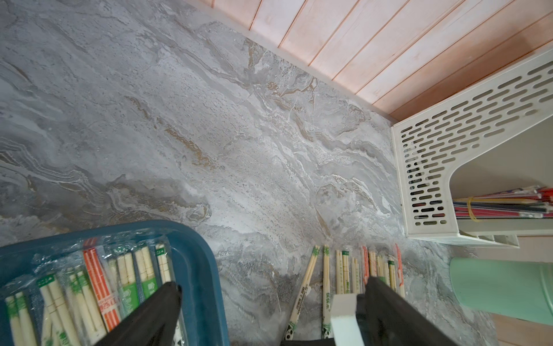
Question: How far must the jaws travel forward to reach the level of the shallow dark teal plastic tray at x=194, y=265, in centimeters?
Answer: Looking down the gripper's axis, the fingertips are behind the shallow dark teal plastic tray by 8.2 cm.

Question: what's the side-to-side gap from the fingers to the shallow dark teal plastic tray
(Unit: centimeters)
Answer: Lining my fingers up with the shallow dark teal plastic tray takes a sideways move of 8.2 cm left.

